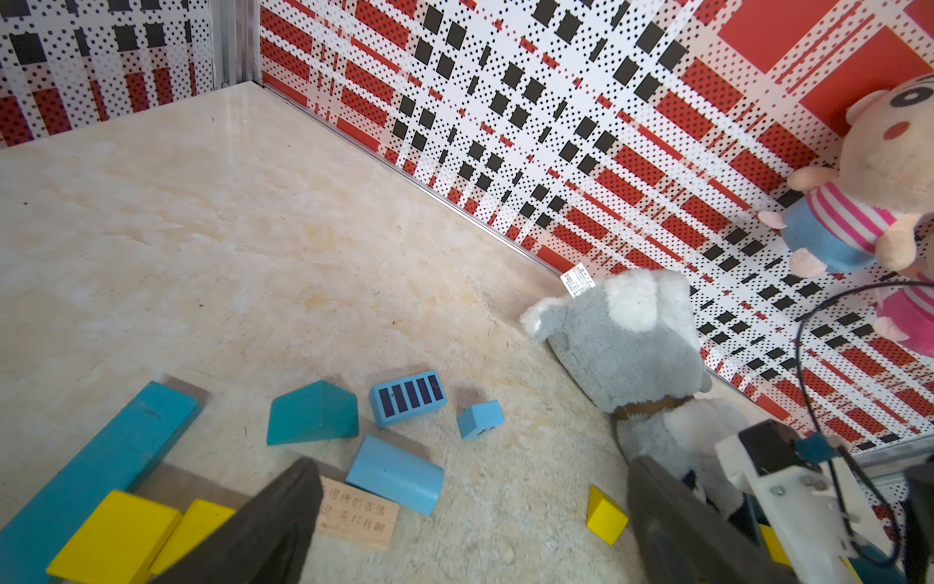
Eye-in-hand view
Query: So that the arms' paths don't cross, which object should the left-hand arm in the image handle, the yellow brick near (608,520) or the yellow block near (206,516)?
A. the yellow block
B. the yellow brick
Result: A
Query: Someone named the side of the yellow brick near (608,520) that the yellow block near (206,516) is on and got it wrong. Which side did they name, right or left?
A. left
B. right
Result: B
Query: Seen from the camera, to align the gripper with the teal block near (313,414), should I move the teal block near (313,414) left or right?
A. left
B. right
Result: B
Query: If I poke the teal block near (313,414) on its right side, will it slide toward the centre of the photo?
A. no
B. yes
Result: A
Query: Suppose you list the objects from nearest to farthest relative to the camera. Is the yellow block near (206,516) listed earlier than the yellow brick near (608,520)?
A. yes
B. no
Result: A
